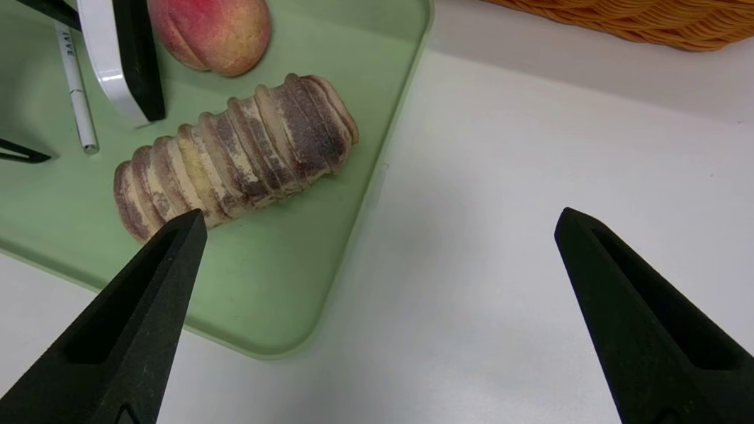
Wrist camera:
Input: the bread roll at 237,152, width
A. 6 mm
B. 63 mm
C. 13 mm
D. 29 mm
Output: B
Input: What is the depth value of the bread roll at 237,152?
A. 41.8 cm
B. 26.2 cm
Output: B
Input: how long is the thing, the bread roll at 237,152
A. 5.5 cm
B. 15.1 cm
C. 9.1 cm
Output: B
